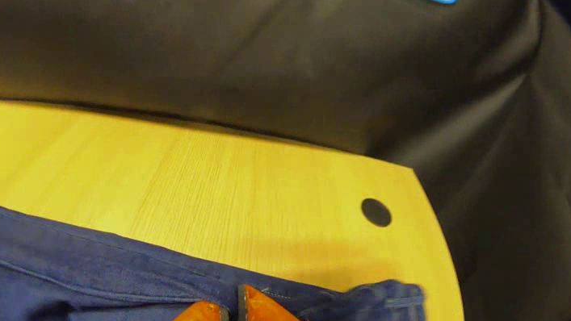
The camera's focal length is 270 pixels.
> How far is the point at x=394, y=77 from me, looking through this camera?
Somewhere near 14.3 inches.
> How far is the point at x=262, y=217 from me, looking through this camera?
Somewhere near 11.3 inches.
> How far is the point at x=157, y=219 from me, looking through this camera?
Somewhere near 9.5 inches.
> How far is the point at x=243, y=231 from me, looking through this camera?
Somewhere near 10.4 inches.
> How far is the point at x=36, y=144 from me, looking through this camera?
Somewhere near 10.1 inches.
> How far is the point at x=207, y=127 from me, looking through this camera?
Somewhere near 15.8 inches.
